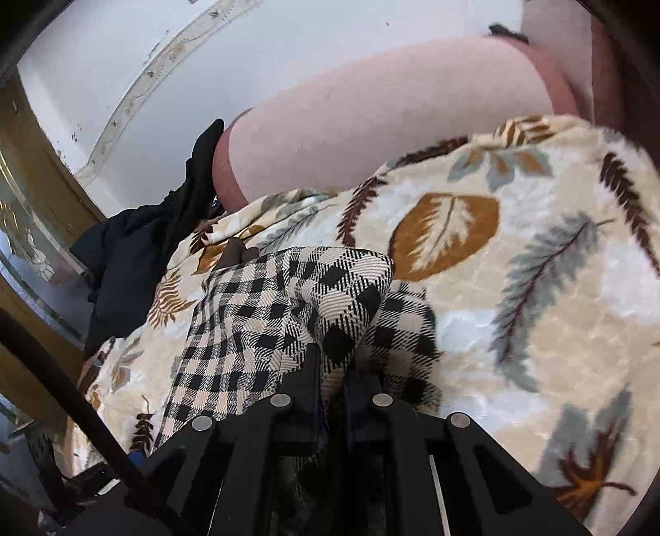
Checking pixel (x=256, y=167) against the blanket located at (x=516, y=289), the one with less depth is the blanket located at (x=516, y=289).
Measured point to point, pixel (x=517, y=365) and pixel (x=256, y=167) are 49.8 cm apart.
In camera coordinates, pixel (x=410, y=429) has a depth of 6.1 cm.
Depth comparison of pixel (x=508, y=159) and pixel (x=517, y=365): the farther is pixel (x=508, y=159).
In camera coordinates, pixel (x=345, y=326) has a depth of 10.1 cm.
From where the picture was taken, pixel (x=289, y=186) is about 44.8 cm away.
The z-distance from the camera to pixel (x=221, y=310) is 19.1 cm.
